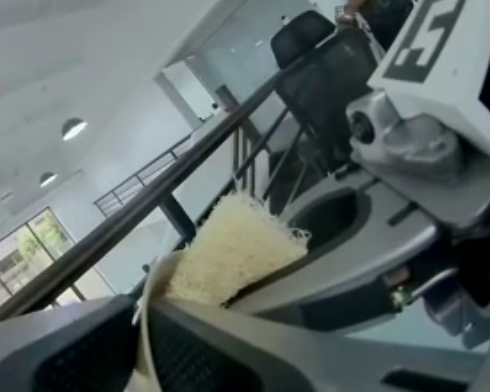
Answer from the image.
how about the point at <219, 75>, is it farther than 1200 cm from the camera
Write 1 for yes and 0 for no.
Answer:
0
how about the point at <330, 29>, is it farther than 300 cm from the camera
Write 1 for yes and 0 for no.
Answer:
0
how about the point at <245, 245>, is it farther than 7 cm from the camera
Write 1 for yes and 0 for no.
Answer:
1
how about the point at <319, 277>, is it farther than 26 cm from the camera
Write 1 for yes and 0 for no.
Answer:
0
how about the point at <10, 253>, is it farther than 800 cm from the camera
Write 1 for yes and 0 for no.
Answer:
0
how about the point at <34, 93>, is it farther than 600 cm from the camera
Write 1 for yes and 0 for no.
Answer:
0
